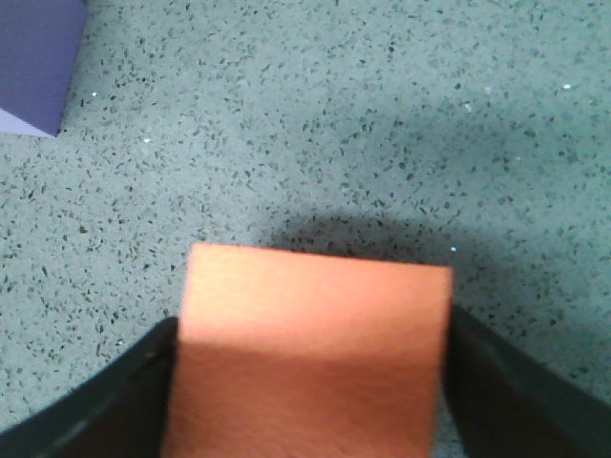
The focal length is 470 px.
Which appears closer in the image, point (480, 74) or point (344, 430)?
point (344, 430)

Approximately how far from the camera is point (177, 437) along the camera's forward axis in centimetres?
9.7

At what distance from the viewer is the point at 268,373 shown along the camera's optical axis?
10.7 cm

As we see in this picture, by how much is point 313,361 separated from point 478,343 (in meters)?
0.036

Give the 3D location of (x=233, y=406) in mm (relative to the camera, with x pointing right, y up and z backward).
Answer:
(-15, -42, -106)

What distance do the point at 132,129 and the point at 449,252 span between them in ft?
0.435

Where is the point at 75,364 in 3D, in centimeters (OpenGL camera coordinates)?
(-8.5, -5.5, -17.7)

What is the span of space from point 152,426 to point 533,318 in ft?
0.428

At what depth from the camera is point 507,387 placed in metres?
0.079

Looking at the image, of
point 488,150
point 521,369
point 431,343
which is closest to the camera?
point 521,369

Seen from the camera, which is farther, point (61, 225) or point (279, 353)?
point (61, 225)

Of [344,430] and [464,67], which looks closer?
[344,430]

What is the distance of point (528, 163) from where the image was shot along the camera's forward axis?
169 millimetres

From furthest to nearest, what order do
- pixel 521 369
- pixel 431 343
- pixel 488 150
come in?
pixel 488 150, pixel 431 343, pixel 521 369

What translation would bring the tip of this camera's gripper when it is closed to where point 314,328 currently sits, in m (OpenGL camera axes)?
(0.000, 0.007, 0.009)

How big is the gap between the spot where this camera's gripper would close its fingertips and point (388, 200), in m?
0.074

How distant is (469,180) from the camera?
0.561ft

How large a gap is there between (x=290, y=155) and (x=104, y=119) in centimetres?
7.9

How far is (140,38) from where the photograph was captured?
0.653 ft

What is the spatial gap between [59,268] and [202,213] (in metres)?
0.060

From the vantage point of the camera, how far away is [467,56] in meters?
0.179

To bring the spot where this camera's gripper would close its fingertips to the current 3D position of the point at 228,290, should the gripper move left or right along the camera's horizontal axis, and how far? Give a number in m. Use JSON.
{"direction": "left", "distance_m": 0.021}

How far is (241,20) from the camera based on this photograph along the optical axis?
19.5cm

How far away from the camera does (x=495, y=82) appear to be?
176 mm

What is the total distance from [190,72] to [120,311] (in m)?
0.099

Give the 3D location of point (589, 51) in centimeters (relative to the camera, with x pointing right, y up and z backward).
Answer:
(10.5, 6.1, -17.4)

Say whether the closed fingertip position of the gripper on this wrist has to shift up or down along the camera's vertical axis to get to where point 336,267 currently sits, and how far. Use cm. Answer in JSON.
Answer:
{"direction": "up", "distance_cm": 2.0}
